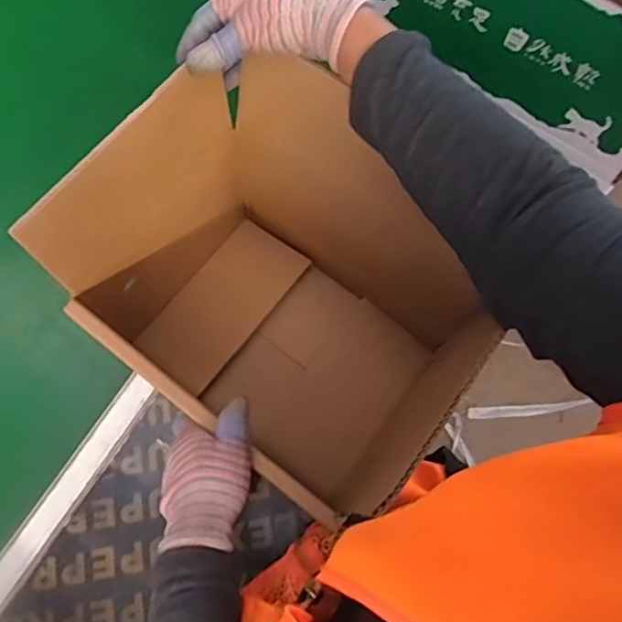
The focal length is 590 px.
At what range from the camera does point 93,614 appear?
22.08 inches

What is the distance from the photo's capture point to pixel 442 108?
36.9cm

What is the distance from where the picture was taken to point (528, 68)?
0.42 metres

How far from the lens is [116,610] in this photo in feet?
1.85

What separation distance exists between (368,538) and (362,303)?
33.8 cm

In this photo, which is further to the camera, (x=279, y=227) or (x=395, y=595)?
(x=279, y=227)

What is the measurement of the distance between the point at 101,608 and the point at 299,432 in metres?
0.25

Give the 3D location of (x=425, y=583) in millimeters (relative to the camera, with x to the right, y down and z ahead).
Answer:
(52, 122, 273)

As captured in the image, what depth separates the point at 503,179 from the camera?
356mm

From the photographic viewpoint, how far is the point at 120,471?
595mm

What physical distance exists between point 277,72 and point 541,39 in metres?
0.19

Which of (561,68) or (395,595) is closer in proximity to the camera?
(395,595)

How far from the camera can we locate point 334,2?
0.39 meters

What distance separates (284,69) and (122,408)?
1.262 ft

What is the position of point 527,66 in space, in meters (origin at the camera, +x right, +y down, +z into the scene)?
(0.157, -0.178, 0.419)

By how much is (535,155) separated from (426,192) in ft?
0.23

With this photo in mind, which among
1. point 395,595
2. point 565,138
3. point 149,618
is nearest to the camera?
point 395,595

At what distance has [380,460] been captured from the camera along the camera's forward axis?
633 mm

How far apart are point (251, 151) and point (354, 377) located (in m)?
0.26

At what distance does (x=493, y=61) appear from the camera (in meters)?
0.43

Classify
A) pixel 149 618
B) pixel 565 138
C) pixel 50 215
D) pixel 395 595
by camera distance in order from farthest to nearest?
pixel 149 618
pixel 565 138
pixel 50 215
pixel 395 595

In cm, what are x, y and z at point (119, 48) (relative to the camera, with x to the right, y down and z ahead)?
(-23.1, -31.6, 69.3)

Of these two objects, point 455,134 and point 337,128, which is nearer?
point 455,134
